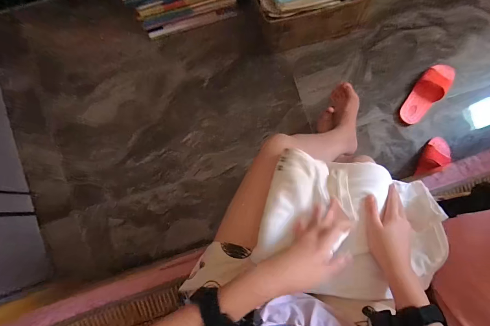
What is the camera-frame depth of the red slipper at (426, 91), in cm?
96.5
